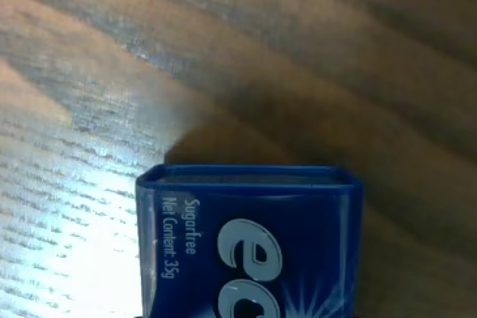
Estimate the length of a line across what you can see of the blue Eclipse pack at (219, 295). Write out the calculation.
Physical span ≈ 3.7 cm
Edge pixels: (143, 295), (353, 295)
Apparent span = 353 - 143 = 210 px
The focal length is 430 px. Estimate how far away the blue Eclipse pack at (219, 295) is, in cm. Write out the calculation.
Distance = focal length * physical span / apparent span = 430 * 3.7 / 210 = 7.6 cm
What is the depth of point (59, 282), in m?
0.101
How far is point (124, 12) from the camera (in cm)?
8.6
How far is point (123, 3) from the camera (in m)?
0.085
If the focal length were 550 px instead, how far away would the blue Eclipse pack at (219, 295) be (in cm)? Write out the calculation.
Distance = focal length * physical span / apparent span = 550 * 3.7 / 210 = 9.7 cm
